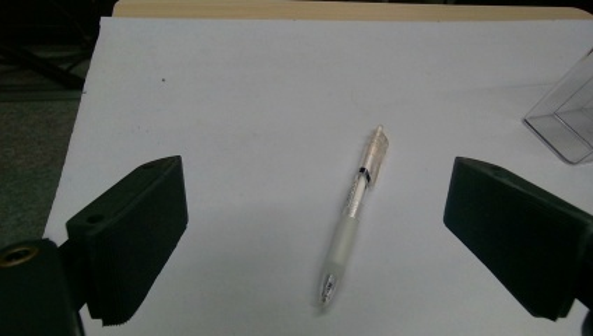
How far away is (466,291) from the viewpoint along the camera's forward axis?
17.7 centimetres

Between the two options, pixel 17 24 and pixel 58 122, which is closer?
pixel 58 122

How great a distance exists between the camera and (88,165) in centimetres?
19.7

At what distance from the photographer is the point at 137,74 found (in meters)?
0.258

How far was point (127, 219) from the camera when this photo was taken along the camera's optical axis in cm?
6.7

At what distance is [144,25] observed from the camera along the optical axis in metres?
0.306

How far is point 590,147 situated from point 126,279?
14.77 inches

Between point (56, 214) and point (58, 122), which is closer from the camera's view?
point (56, 214)

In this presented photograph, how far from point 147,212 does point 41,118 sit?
4.582 ft

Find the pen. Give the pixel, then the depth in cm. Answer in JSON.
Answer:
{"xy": [353, 210], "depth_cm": 19.8}

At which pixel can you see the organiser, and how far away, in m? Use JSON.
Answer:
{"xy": [567, 119], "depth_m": 0.303}

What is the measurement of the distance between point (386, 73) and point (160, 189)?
283 millimetres

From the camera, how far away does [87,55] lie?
1.301m

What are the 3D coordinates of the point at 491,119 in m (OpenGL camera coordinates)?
(0.185, 0.046, -0.287)

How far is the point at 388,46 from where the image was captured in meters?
0.345

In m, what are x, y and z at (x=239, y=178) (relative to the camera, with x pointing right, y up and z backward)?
(-0.039, -0.007, -0.206)

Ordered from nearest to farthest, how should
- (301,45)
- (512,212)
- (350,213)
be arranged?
(512,212) → (350,213) → (301,45)

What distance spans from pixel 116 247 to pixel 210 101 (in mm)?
202

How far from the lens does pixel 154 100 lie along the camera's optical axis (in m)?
0.242
